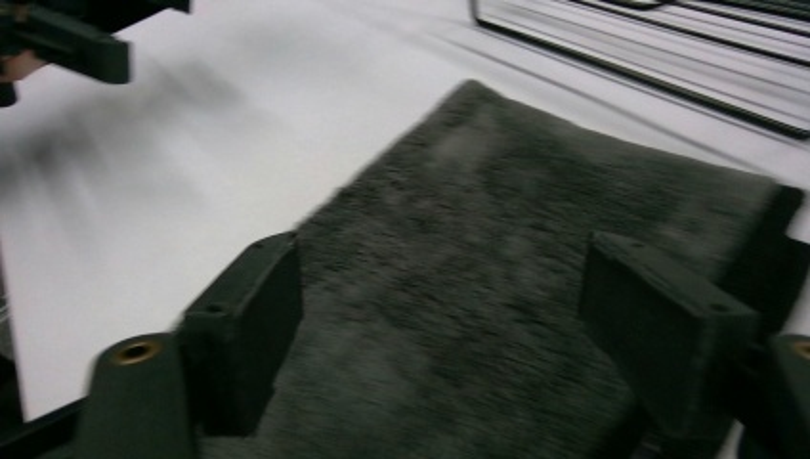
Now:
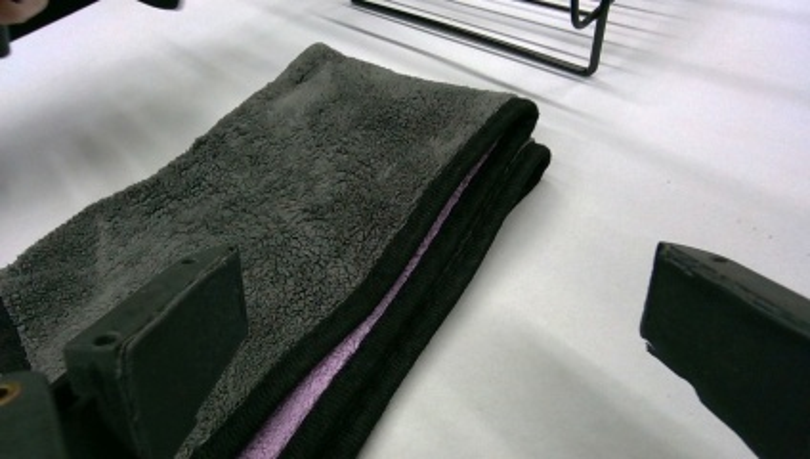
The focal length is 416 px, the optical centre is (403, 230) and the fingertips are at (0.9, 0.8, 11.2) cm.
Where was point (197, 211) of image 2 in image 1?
[366, 290]
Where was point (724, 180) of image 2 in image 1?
out of view
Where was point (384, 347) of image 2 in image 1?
out of view
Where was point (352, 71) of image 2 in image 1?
[523, 121]
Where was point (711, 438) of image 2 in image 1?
out of view
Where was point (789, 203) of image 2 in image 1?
out of view
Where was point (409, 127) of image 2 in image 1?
[627, 205]
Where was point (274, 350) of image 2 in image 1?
out of view
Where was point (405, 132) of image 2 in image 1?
[624, 212]
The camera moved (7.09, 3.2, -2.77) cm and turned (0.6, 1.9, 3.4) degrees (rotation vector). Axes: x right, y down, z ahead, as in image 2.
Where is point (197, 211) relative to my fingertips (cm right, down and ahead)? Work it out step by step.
In image 1: (366, 290)
Lens distortion: small
Without the rotation = (366, 290) rotated by (-0.6, -1.9, -3.4) degrees = (356, 297)
Shift in x = 356 - 197 = 159 px
Pixels from centre = 356 - 403 = -47 px
Depth = (focal length * move right - pixels from centre * move ahead) / shift = (416 * 7.09 - (-47) * (-2.77)) / 159 = (2949.44 - 130.19) / 159 = 2819.25 / 159 = 17.7 cm
Right of the camera = (x - centre x) * depth / focal length = (197 - 403) * 17.7 / 416 = -8.8 cm
Down from the camera = (y - centre y) * depth / focal length = (211 - 230) * 17.7 / 416 = -0.8 cm
From the fingertips = (right, down, depth) - fingertips = (-8.8, -0.8, 17.7) - (0.9, 0.8, 11.2) = (-9.7, -1.6, 6.5) cm
Would the fingertips close on that exact spot? no
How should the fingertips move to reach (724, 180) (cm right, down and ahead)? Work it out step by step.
In image 1: out of view, so can't triangulate
Depth by eye: about 15.9 cm
Right of the camera = (x - centre x) * depth / focal length = (724 - 403) * 15.9 / 416 = 12.3 cm
Down from the camera = (y - centre y) * depth / focal length = (180 - 230) * 15.9 / 416 = -1.9 cm
From the fingertips = (right, down, depth) - fingertips = (12.3, -1.9, 15.9) - (0.9, 0.8, 11.2) = (11.4, -2.7, 4.7) cm
Would the fingertips close on that exact spot? no
